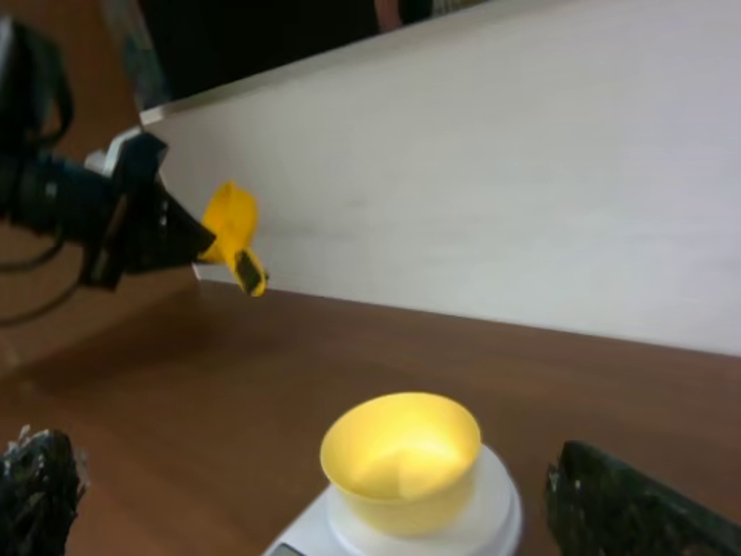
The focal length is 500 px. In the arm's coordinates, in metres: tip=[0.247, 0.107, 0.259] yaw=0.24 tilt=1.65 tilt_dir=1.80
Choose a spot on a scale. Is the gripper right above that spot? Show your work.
Scale: at (326, 533)
Where the gripper would land: below the picture
Error right in the picture ≈ -0.056 m
Error up in the picture ≈ 0.216 m
Picture right, in the arm's axes = (cos(yaw), sin(yaw)) = (cos(0.24), sin(0.24)) = (0.971, 0.238)
Picture up, in the arm's axes = (-sin(yaw), cos(yaw)) = (-0.238, 0.971)
Move = error right × picture right + error up × picture up = -0.056 × (0.971, 0.238) + 0.216 × (-0.238, 0.971) = (-0.106, 0.196) m
New position = tip + move = (0.247, 0.107) + (-0.106, 0.196) = (0.141, 0.303) m
Length of the move = √((-0.106)² + 0.196²) = 0.223 m
Lined up (within 0.02 m)? 0.223 ≥ 0.02, so no
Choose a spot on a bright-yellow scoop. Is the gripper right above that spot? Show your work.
Bright-yellow scoop: at (229, 221)
Where the gripper would land: below the picture
Error right in the picture ≈ -0.074 m
Error up in the picture ≈ 0.287 m
Picture right, in the arm's axes = (cos(yaw), sin(yaw)) = (cos(0.24), sin(0.24)) = (0.971, 0.238)
Picture up, in the arm's axes = (-sin(yaw), cos(yaw)) = (-0.238, 0.971)
Move = error right × picture right + error up × picture up = -0.074 × (0.971, 0.238) + 0.287 × (-0.238, 0.971) = (-0.140, 0.261) m
New position = tip + move = (0.247, 0.107) + (-0.140, 0.261) = (0.107, 0.368) m
Length of the move = √((-0.140)² + 0.261²) = 0.296 m
Lined up (within 0.02 m)? 0.296 ≥ 0.02, so no
